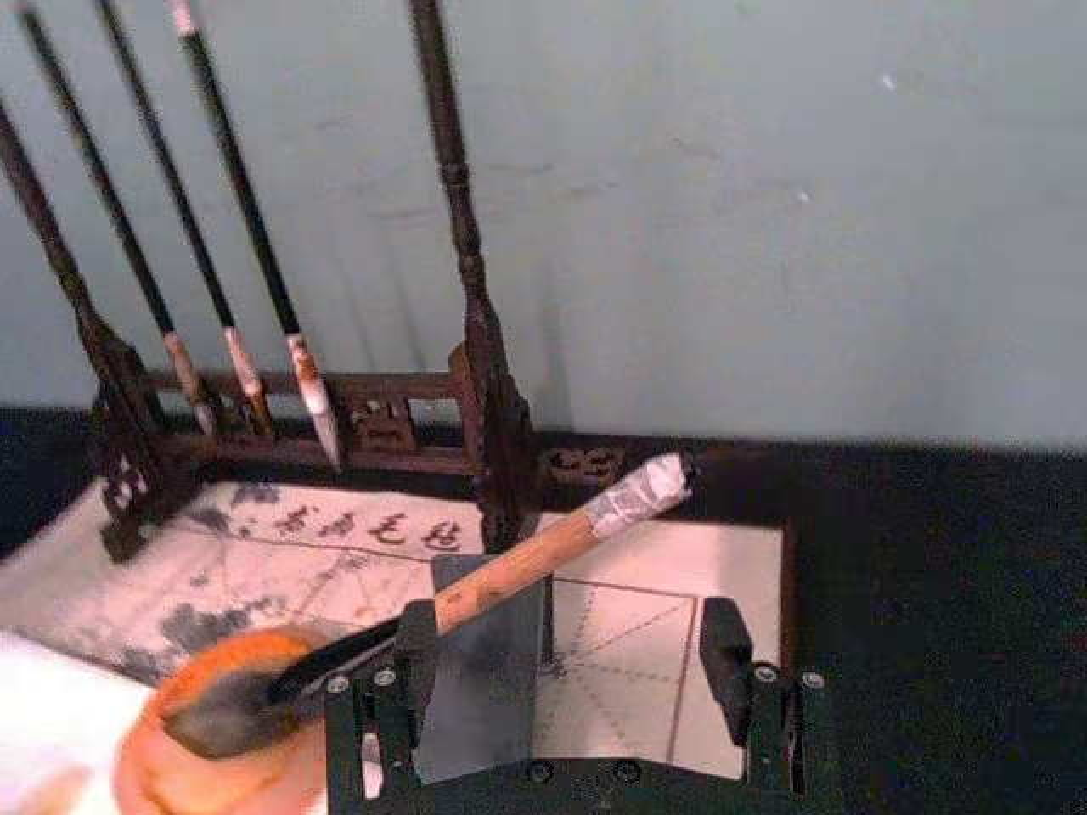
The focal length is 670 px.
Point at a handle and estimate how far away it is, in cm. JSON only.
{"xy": [654, 488], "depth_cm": 19.6}
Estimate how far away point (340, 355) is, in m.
0.52
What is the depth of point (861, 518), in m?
0.36
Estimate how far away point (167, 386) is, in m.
0.40
